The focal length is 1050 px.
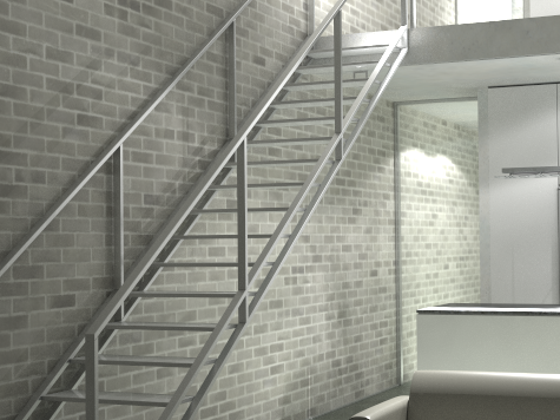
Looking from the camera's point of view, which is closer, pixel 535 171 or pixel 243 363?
pixel 243 363

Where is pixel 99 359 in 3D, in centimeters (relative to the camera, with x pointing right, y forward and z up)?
(-100, 594, -83)

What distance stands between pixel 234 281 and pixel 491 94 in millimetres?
3536

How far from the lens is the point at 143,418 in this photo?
674 centimetres

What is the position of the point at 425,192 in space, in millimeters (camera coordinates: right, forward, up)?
(1518, 10854, 179)

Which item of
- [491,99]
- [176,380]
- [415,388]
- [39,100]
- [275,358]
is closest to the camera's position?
[39,100]

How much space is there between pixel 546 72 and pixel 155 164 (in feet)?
13.0

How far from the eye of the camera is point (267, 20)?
842cm

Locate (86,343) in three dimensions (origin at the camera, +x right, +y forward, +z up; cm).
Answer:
(-86, 479, -60)

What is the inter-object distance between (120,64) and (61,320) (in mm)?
1650

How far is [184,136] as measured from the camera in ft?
23.8

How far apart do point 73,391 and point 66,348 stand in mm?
268

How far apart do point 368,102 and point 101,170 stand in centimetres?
243

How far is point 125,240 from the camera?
6609 mm

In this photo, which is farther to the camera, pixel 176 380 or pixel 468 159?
pixel 468 159

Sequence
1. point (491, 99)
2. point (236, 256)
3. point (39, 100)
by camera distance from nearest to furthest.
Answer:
point (39, 100)
point (236, 256)
point (491, 99)

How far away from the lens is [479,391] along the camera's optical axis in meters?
6.23

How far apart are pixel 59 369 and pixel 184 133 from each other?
2033 mm

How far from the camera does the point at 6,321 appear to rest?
563cm

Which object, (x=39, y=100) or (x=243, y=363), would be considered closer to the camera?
(x=39, y=100)

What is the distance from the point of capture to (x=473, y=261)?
10600mm

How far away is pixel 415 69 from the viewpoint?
352 inches

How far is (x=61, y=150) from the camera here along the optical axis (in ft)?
19.9
